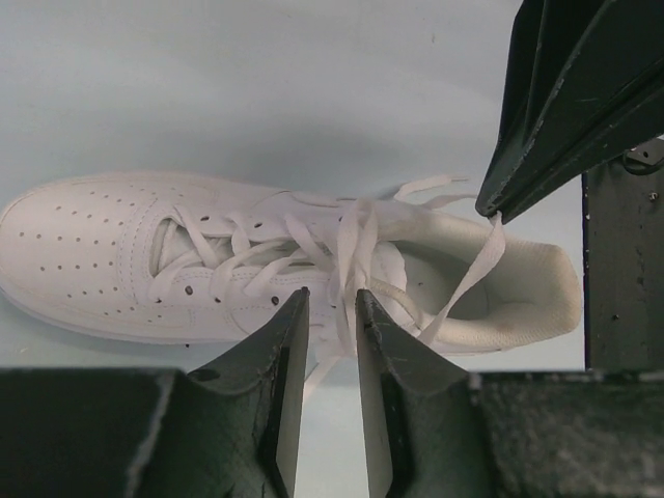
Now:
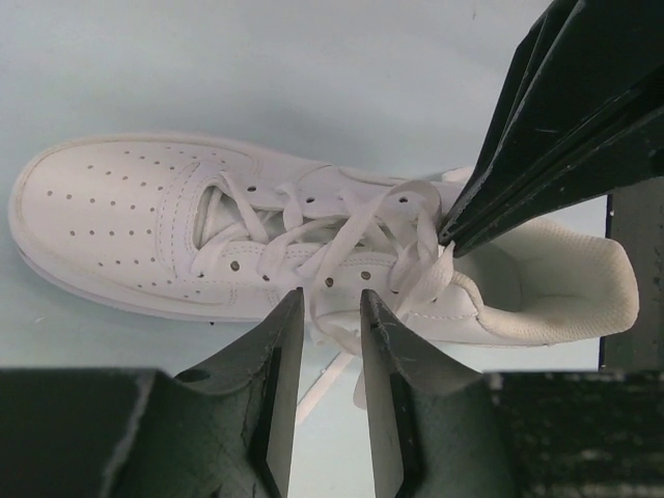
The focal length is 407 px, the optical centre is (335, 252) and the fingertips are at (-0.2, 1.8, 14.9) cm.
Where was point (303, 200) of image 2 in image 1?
[251, 226]
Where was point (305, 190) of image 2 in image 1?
[254, 216]
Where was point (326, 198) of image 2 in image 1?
[273, 222]
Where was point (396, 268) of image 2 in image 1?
[332, 284]
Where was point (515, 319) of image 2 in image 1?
[464, 326]
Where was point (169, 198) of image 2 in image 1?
[128, 232]
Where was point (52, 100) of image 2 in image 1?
[33, 148]
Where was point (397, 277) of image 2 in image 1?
[334, 292]
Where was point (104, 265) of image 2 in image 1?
[72, 296]
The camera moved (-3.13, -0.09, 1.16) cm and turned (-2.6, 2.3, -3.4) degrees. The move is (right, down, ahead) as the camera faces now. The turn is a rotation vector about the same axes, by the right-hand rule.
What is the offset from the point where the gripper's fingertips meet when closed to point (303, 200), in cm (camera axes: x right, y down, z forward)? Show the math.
Same point in image 1: (251, 226)
Lens distortion: small
Without the rotation = (251, 226) rotated by (2.6, -2.3, 3.4) degrees = (236, 202)
Disparity in x = 236 - 303 = -67 px
Pixels from centre = 236 - 335 = -99 px
Depth = (focal length * move right - pixels from centre * move ahead) / disparity = (407 * (-3.13) - (-99) * 1.16) / (-67) = (-1273.91 - (-114.84)) / (-67) = -1159.07 / (-67) = 17.3 cm
Right of the camera = (x - centre x) * depth / focal length = (303 - 335) * 17.3 / 407 = -1.4 cm
Down from the camera = (y - centre y) * depth / focal length = (200 - 252) * 17.3 / 407 = -2.2 cm
Offset = (right, down, depth) - fingertips = (-1.4, -2.2, 17.3) - (-0.2, 1.8, 14.9) = (-1.2, -4.0, 2.4) cm
Would closing now pinch that exact spot? no
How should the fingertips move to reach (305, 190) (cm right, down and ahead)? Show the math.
Same point in image 1: (254, 216)
Lens distortion: small
Without the rotation = (254, 216) rotated by (2.6, -2.3, 3.4) degrees = (239, 192)
Disparity in x = 239 - 305 = -66 px
Pixels from centre = 239 - 335 = -96 px
Depth = (focal length * move right - pixels from centre * move ahead) / disparity = (407 * (-3.13) - (-96) * 1.16) / (-66) = (-1273.91 - (-111.36)) / (-66) = -1162.55 / (-66) = 17.6 cm
Right of the camera = (x - centre x) * depth / focal length = (305 - 335) * 17.6 / 407 = -1.3 cm
Down from the camera = (y - centre y) * depth / focal length = (190 - 252) * 17.6 / 407 = -2.7 cm
Offset = (right, down, depth) - fingertips = (-1.3, -2.7, 17.6) - (-0.2, 1.8, 14.9) = (-1.1, -4.5, 2.7) cm
Would closing now pinch that exact spot? no
